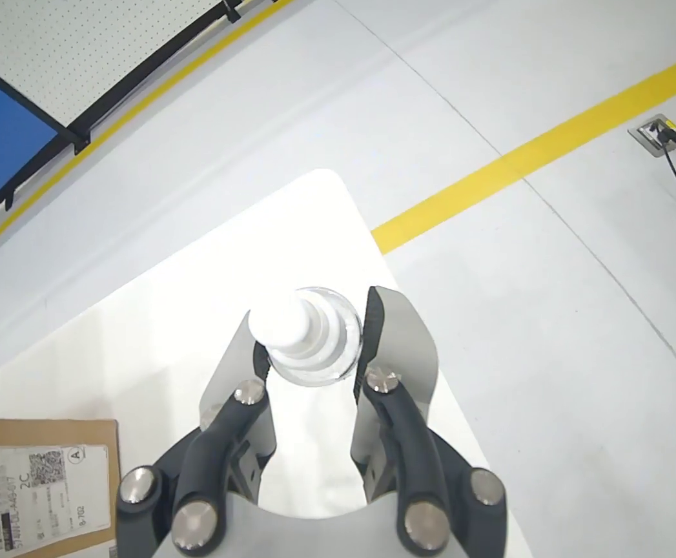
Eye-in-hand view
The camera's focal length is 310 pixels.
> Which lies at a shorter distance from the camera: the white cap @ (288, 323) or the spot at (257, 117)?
The white cap @ (288, 323) is nearer the lens.
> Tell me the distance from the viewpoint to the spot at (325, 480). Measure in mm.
Estimated at 225 mm.
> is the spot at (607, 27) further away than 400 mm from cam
yes
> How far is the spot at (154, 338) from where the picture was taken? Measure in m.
Close to 0.314 m.
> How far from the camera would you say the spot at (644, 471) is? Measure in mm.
Estimated at 599 mm.
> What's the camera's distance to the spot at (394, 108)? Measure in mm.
Close to 1194 mm.
